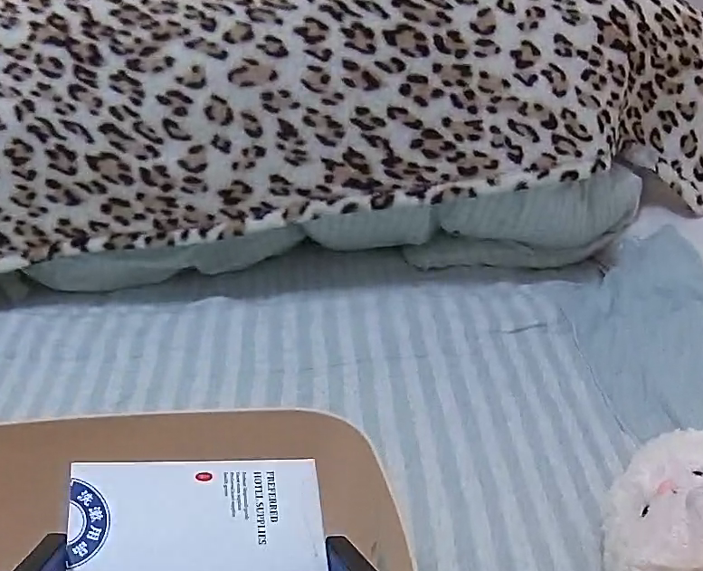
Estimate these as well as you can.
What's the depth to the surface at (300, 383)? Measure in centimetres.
Its depth is about 52.9 cm.
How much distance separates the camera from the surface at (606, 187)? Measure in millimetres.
Depth: 685 mm.
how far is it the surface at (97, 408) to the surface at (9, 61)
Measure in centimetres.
Around 34.2 cm, point to point.
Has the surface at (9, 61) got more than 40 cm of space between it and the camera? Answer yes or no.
Yes
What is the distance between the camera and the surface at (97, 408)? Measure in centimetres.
Somewhere near 49.8 cm.
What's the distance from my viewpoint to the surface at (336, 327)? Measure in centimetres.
Maybe 60.4 cm.
